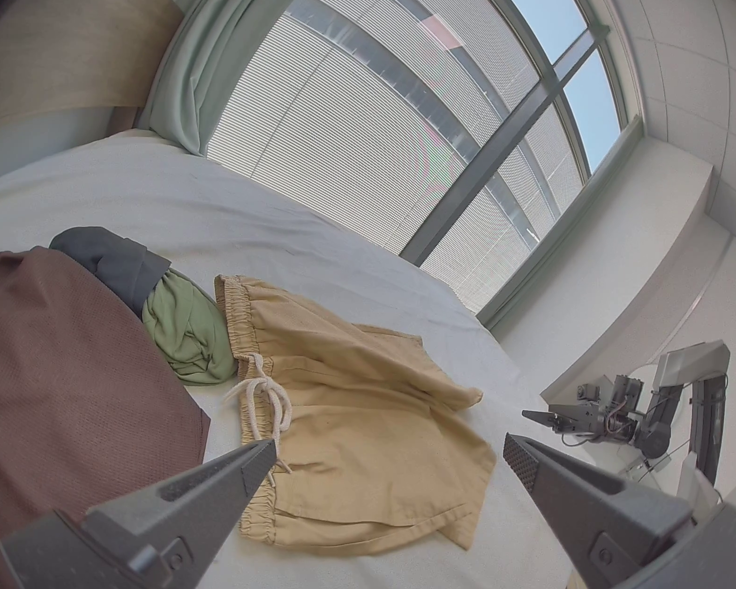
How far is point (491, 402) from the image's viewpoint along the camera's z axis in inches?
21.64

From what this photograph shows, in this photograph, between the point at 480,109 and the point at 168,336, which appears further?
the point at 480,109

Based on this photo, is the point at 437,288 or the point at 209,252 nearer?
the point at 209,252

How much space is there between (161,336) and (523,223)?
84.27 inches

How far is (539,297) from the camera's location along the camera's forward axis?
176.8cm

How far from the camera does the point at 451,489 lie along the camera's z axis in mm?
235

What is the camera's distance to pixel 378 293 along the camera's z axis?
0.709 metres

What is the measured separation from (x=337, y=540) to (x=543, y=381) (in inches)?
82.30

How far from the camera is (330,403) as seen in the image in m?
0.274

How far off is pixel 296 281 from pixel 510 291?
192.8 centimetres

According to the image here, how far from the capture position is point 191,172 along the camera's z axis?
1.993 feet

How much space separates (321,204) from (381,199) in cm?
33.7

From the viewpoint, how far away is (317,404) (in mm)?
261

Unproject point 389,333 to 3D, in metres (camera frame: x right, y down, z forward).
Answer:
(0.047, 0.086, 0.528)

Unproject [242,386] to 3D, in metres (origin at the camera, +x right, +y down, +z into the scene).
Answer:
(-0.125, 0.087, 0.214)

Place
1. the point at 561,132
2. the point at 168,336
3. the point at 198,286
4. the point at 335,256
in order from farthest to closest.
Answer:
the point at 561,132 → the point at 335,256 → the point at 198,286 → the point at 168,336

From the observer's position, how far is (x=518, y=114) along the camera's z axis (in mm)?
1160

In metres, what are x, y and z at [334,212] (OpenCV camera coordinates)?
(-0.183, -0.445, 1.287)

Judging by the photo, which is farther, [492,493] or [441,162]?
[441,162]

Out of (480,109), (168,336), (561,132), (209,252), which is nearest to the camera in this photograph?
(168,336)

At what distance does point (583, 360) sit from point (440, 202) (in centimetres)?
174.7

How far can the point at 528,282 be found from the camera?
1.824 metres

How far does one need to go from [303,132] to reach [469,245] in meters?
1.251
